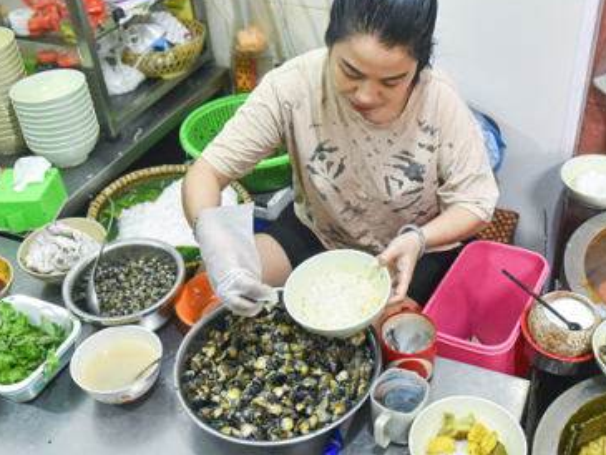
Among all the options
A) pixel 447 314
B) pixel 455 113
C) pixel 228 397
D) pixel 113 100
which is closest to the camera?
pixel 228 397

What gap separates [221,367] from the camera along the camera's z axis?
1.73m

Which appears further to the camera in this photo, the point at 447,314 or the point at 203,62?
the point at 203,62

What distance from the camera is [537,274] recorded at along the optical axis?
8.01 ft

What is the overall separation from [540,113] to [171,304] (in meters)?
1.84

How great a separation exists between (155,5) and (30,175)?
133 centimetres

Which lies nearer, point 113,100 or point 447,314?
point 447,314

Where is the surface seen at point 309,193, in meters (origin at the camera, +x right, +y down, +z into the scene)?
(0.03, -0.13, 2.37)

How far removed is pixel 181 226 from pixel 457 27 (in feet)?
5.09

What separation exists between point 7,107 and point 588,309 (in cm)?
267

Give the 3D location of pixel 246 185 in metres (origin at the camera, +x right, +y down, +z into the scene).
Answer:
(-0.28, -0.21, 3.14)

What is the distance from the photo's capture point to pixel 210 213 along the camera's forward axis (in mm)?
1920

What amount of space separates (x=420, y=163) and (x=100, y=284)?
3.74 feet

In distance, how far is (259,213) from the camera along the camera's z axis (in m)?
3.12

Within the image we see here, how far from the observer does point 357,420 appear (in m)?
1.70

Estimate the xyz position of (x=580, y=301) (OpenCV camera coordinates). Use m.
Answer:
(0.99, 0.26, 2.11)

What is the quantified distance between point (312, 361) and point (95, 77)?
199 cm

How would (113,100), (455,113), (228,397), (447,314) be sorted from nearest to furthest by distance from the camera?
(228,397)
(455,113)
(447,314)
(113,100)

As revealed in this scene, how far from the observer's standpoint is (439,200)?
2.25 m

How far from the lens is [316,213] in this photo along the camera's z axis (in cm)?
243

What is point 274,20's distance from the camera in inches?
139

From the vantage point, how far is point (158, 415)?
1.79m

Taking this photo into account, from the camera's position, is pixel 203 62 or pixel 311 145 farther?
pixel 203 62
